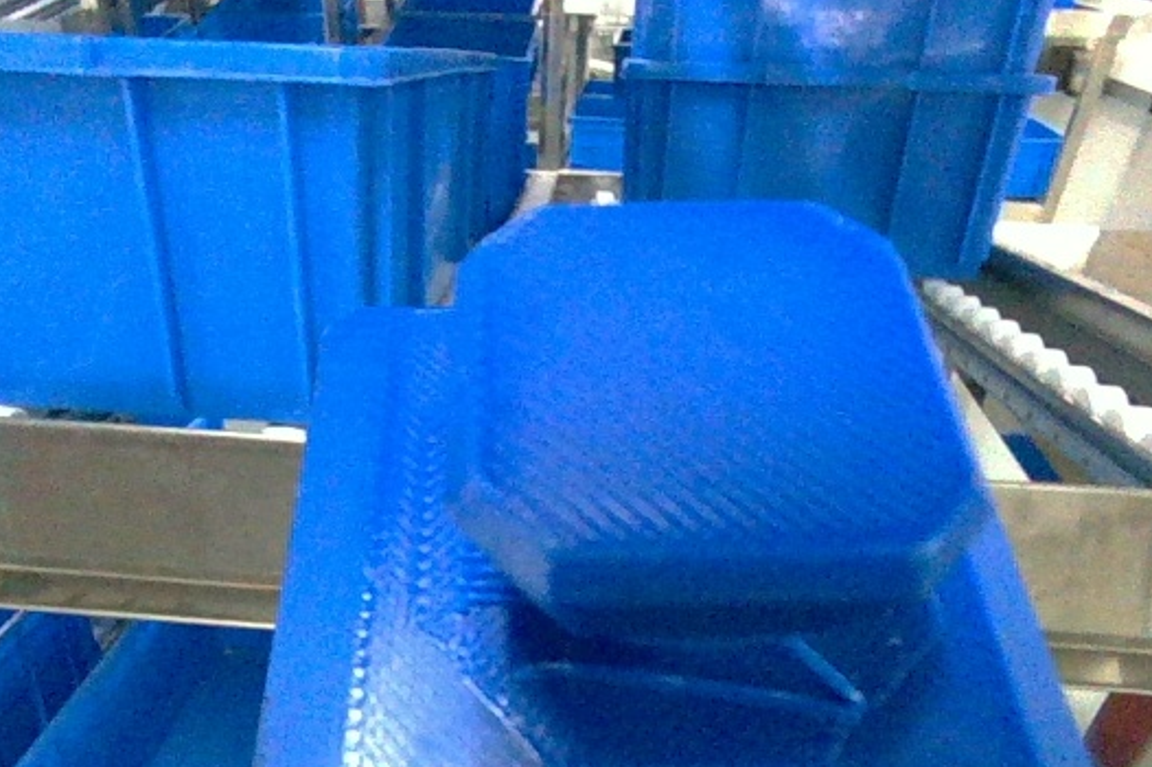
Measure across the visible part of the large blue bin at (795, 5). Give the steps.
Real size ≈ 31.4 cm
Opposite edges: (638, 5), (1050, 5)
Apparent size = 1050 − 638 = 412 px
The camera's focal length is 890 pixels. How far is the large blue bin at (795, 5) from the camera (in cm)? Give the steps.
Depth = focal length × real size / apparent size = 890 × 31.4 / 412 = 67.8 cm
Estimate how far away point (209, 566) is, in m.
0.403
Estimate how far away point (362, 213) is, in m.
0.391
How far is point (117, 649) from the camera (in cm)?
84.3
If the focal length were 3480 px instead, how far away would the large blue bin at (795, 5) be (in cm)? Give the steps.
Depth = focal length × real size / apparent size = 3480 × 31.4 / 412 = 265.2 cm
